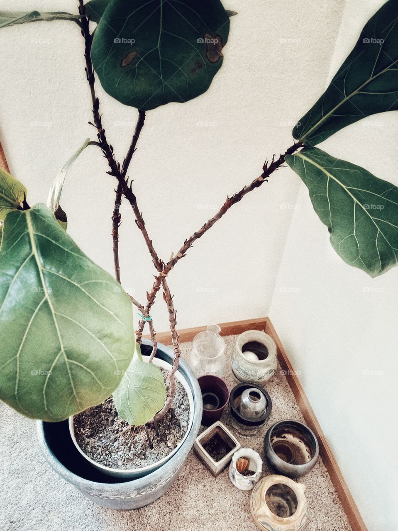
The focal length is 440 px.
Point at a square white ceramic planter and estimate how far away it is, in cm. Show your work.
Position in the image: (224, 441)
Edges: (213, 475), (219, 421)
Size in the image = √((219 - 213)² + (475 - 421)²) = 54 px
Real size ≈ 13.8 cm
Depth = focal length · real size / size in the image = 440 · 13.8 / 54 = 112.4 cm
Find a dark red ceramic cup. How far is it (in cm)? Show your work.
Position in the image: (213, 398)
Edges: (212, 424), (213, 375)
Size in the image = √((213 - 212)² + (424 - 375)²) = 49 px
Real size ≈ 13.1 cm
Depth = focal length · real size / size in the image = 440 · 13.1 / 49 = 117.6 cm
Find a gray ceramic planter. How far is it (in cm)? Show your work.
Position in the image: (109, 484)
Edges: (66, 479), (201, 415)
Size in the image = √((201 - 66)² + (479 - 415)²) = 149 px
Real size ≈ 30.7 cm
Depth = focal length · real size / size in the image = 440 · 30.7 / 149 = 90.7 cm
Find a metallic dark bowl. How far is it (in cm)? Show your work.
Position in the image: (291, 449)
Edges: (274, 424), (307, 473)
Size in the image = √((307 - 274)² + (473 - 424)²) = 59 px
Real size ≈ 15.1 cm
Depth = focal length · real size / size in the image = 440 · 15.1 / 59 = 112.6 cm
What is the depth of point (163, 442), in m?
0.989
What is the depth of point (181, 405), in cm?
103.6
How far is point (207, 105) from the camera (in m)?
0.956
